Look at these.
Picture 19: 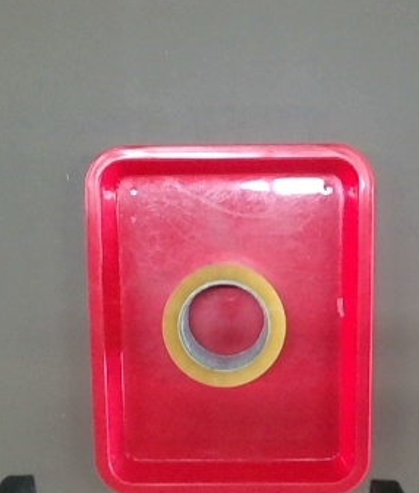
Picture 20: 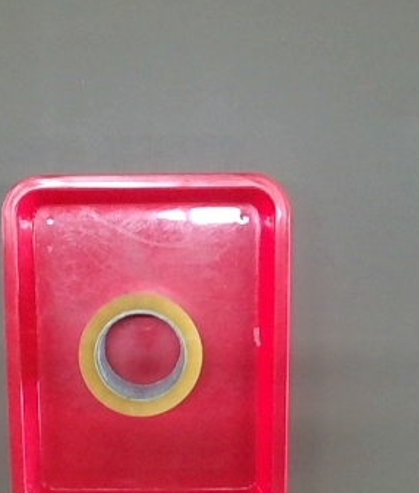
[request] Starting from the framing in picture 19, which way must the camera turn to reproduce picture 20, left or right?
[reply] Right.
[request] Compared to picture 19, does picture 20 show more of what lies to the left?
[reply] No.
